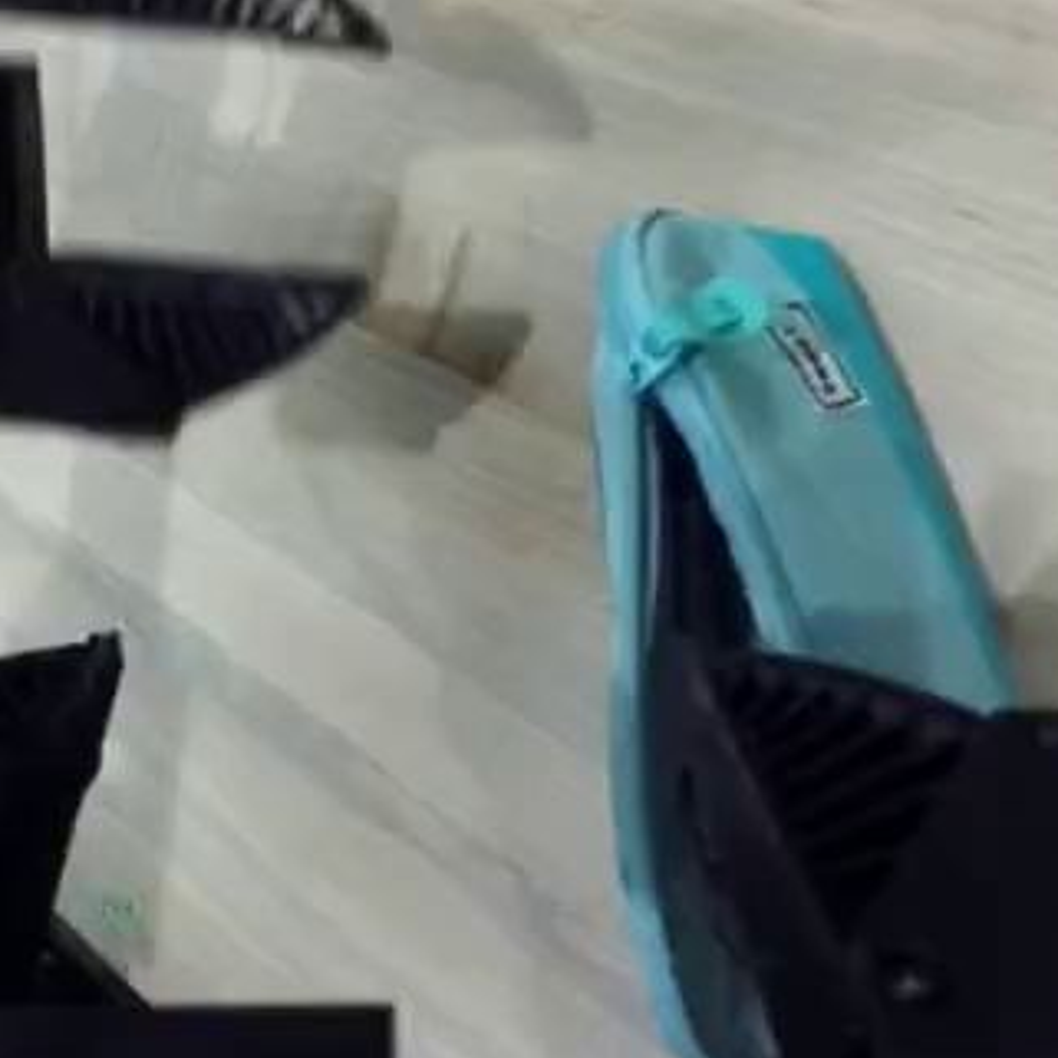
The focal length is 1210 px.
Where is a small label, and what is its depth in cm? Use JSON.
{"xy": [795, 331], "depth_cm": 30.2}
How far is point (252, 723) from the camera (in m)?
0.466
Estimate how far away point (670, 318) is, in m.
0.274
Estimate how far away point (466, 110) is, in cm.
41.3
